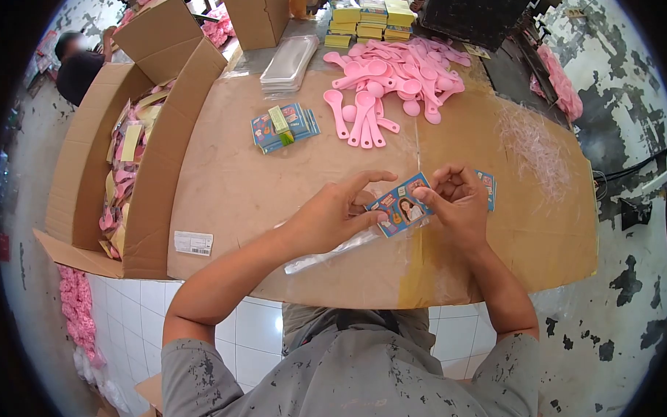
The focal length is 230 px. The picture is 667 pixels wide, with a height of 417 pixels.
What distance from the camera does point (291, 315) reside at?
0.51 meters

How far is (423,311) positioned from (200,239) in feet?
1.75

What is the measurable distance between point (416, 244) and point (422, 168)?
13.1 cm

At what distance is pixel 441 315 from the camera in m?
1.08

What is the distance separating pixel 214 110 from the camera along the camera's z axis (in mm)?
408

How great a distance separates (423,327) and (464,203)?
385 millimetres

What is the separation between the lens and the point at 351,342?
1.129 feet

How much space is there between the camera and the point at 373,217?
0.29 m

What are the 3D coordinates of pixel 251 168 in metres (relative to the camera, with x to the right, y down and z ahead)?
(-0.146, -0.070, 0.375)

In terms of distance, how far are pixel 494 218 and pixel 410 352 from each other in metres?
0.31

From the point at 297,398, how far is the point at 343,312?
0.24 meters

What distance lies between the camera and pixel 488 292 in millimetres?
289

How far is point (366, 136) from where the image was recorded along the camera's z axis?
37.9 centimetres

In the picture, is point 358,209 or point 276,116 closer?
point 358,209

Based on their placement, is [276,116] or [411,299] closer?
[411,299]

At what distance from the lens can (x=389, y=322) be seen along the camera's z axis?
42.9cm

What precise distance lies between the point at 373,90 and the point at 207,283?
16.60 inches

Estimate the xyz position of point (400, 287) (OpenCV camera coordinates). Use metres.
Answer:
(0.105, 0.124, 0.329)

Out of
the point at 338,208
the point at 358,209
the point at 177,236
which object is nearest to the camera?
the point at 338,208

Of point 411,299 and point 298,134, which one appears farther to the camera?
point 298,134

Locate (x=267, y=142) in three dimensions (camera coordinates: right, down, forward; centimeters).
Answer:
(-11.6, -11.4, 37.0)

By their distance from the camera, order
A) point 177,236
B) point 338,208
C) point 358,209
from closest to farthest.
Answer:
point 338,208 < point 358,209 < point 177,236

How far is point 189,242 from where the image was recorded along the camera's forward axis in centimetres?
34.8
